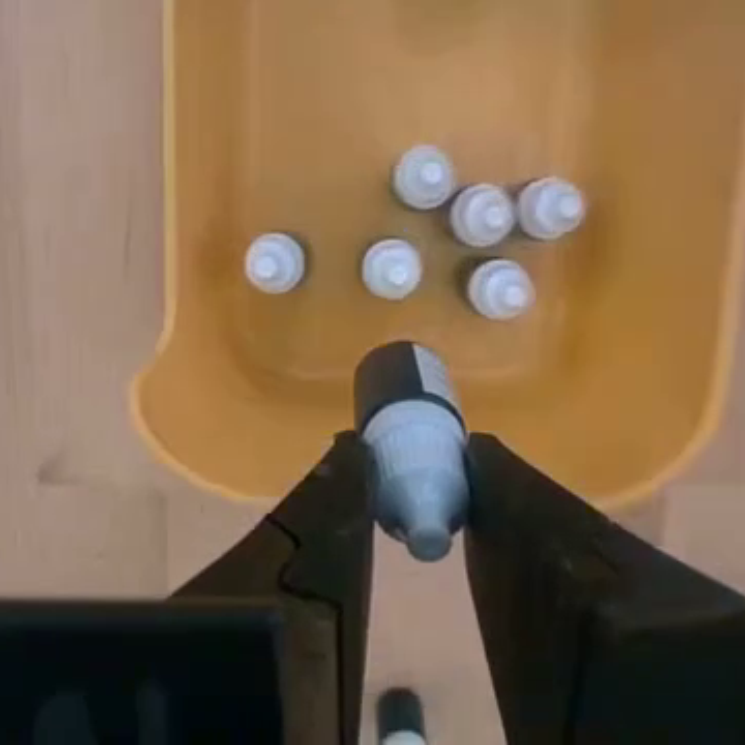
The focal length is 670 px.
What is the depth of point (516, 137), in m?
0.221
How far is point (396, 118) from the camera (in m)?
0.220
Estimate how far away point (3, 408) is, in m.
0.239
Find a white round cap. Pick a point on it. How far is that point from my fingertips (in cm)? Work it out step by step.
Where the fingertips would meet: at (417, 485), depth ≈ 10.9 cm
White round cap: at (549, 197), depth ≈ 18.8 cm
Forward = object depth - fingertip depth = 18.8 - 10.9 = 7.9 cm
Right of the fingertips ≈ 4.5 cm
Down from the fingertips ≈ -6.7 cm
Total distance = √(forward² + right² + down²) = √(7.9² + 4.5² + (-6.7)²) = 11.3 cm
